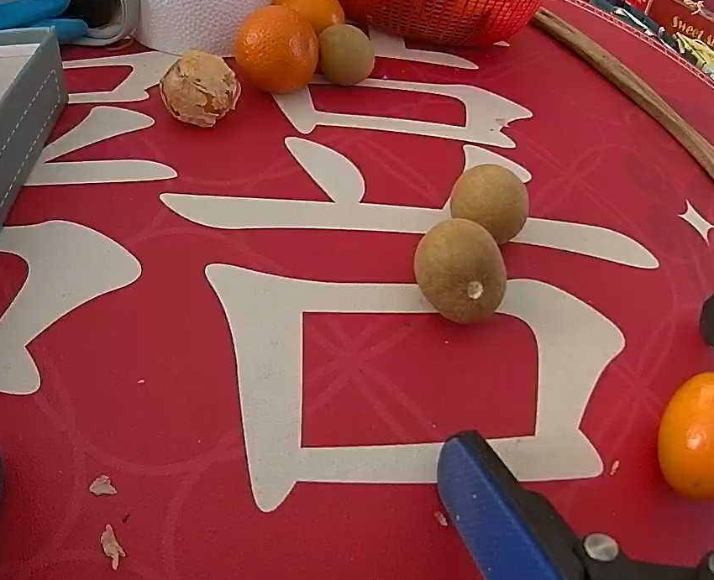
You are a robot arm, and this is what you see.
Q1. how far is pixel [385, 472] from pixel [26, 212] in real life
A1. 13 cm.

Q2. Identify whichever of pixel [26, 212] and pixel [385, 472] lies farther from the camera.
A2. Pixel [26, 212].

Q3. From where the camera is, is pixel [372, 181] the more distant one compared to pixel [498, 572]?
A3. Yes.

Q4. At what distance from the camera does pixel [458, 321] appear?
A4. 14 cm.

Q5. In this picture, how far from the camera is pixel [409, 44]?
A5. 25 cm.

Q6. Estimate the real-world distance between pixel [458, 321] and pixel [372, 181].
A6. 6 cm.

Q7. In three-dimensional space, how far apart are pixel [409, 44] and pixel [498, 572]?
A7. 24 cm.

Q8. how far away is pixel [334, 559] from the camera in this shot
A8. 10 cm.

